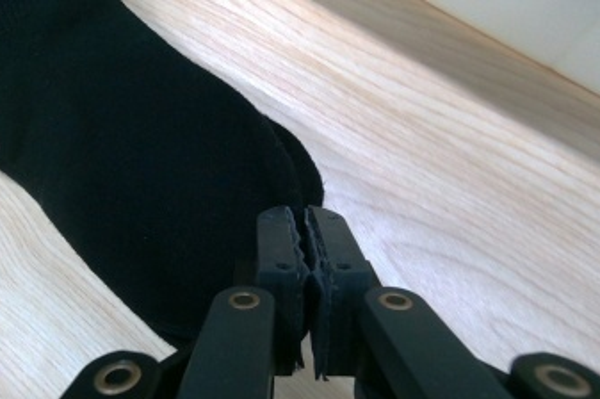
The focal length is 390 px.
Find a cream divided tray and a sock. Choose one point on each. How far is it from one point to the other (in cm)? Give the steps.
Cream divided tray: pixel (577, 34), depth: about 11.9 cm
Sock: pixel (150, 161), depth: about 13.9 cm
Offset across the image: about 14.3 cm
Depth offset = 13.9 - 11.9 = 2.0 cm
Total distance = sqrt(offset across the image^2 + depth offset^2) = sqrt(14.3^2 + 2.0^2) = 14.4 cm
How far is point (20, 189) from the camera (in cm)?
16.0
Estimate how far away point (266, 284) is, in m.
0.08
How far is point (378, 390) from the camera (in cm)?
6.6
